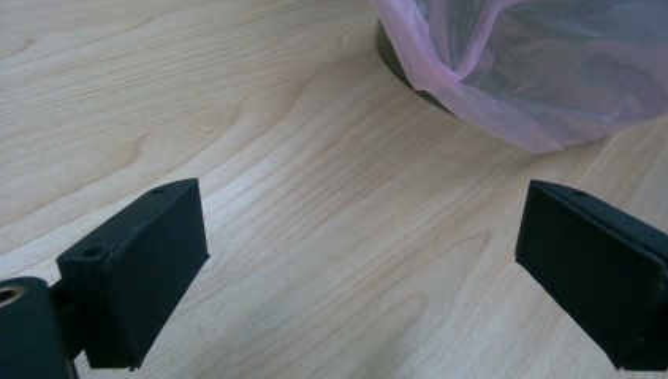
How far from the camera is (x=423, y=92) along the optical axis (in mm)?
215

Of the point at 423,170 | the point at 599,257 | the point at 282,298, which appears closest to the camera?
the point at 599,257

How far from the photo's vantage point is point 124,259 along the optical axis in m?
0.06

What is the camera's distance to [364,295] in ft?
0.43

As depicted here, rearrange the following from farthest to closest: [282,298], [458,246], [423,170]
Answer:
[423,170]
[458,246]
[282,298]

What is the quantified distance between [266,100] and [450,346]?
147 mm

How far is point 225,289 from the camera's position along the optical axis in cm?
12.2

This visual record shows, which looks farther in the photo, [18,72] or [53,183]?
[18,72]

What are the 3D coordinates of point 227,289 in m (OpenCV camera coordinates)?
(-0.038, 0.035, 0.122)

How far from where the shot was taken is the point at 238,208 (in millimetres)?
143

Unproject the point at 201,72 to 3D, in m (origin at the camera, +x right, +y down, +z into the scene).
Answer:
(-0.075, -0.066, 0.193)

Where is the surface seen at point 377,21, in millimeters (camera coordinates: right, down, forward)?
(33, -126, 257)

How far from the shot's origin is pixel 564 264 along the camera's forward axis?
0.08 meters

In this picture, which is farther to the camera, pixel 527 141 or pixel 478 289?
pixel 527 141

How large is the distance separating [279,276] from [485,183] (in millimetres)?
118

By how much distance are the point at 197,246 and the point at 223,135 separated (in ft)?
0.28

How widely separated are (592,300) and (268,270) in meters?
0.10

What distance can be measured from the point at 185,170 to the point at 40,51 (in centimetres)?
11.4

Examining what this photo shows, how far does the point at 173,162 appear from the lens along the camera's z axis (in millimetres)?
151

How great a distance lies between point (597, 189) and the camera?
194 mm

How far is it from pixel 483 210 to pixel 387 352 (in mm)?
88

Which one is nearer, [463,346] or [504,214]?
[463,346]

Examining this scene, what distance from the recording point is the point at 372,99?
207mm
